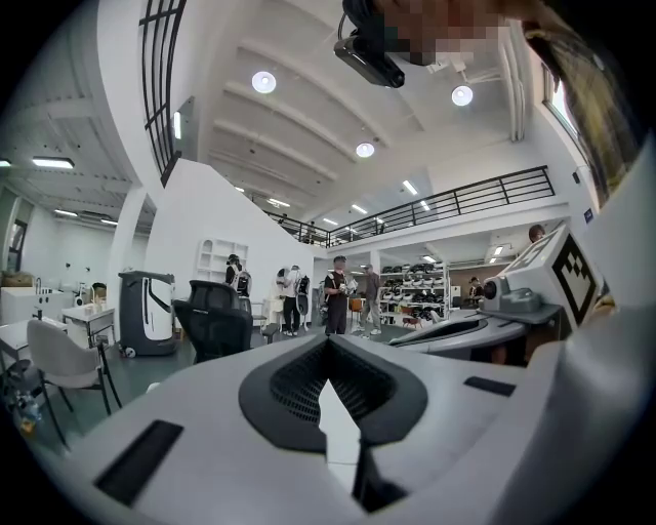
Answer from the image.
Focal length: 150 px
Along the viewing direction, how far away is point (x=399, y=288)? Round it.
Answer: 421 cm
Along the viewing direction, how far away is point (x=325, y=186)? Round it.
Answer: 691 cm
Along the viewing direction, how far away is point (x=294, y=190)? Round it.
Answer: 706 cm
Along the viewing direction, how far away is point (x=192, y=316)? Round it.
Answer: 65 cm
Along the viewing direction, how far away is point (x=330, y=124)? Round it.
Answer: 408 cm
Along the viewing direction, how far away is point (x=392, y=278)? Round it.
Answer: 459 cm
